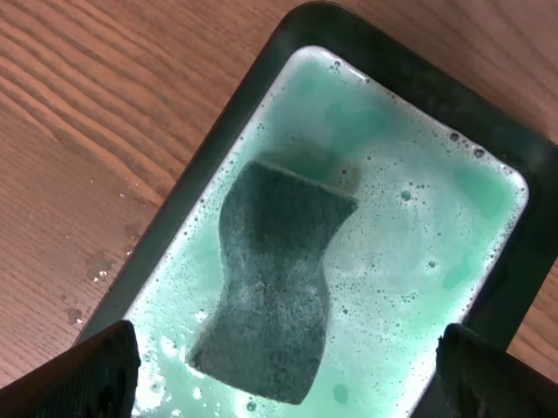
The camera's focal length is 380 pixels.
Input: What's the camera's distance to the soapy rectangular tray at (x=546, y=220) (centimeters)? Roughly is fine. Reply in plain English.
Output: The depth of the soapy rectangular tray at (x=546, y=220) is 21 cm.
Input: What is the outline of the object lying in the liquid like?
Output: It is elongated with wavy sides, narrowing around the middle.
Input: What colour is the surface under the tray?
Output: It is brown.
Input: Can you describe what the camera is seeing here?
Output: A dark-rimmed tray holding bubbly, greenish liquid sits on a brown wood-grain surface, with a dark, curvy object lying in the liquid. Parts of two black gripper fingers show at the lower left and lower right, and there are a few wet spots on the surface to the left of the tray.
